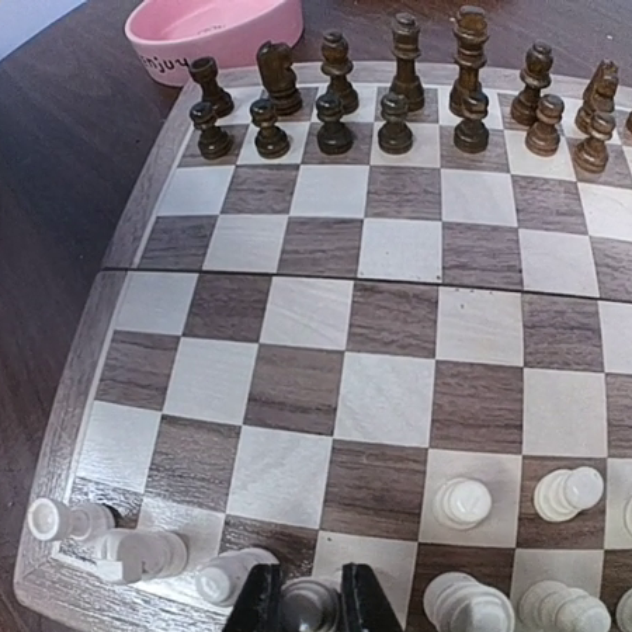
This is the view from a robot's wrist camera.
Which way should the end effector shift to line up with the pink cat-ear bowl seen at (170, 45), left or right? Answer: left
Where do I need to move, side to side and up and down, to be pointing at the board seen at (319, 337)? Answer: right: 0.1 inches and up: 0.8 inches
up or down, tool frame, gripper line to the pink cat-ear bowl seen at (170, 45), how far Answer: up: 5.9 inches
